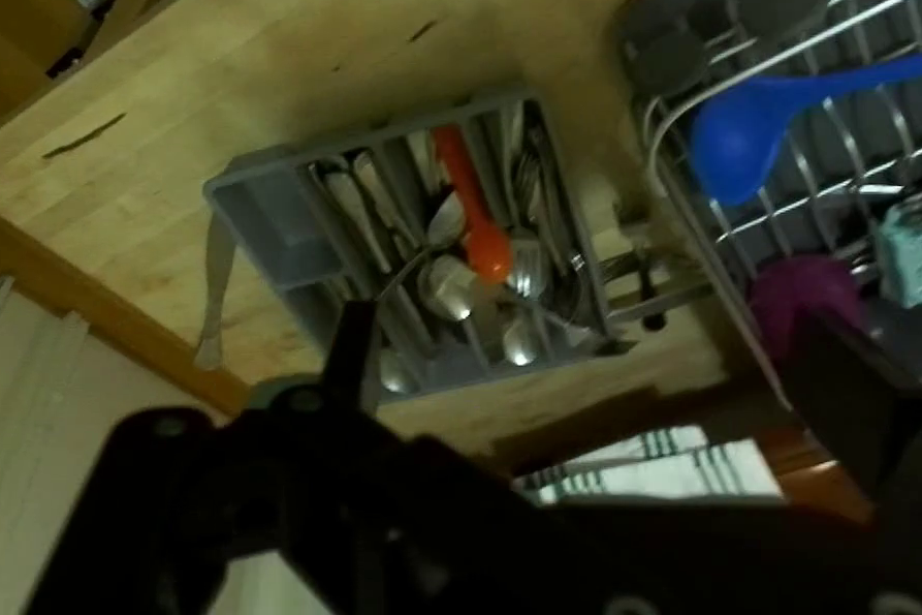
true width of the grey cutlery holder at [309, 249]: 25.3 centimeters
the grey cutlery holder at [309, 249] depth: 63.1 centimeters
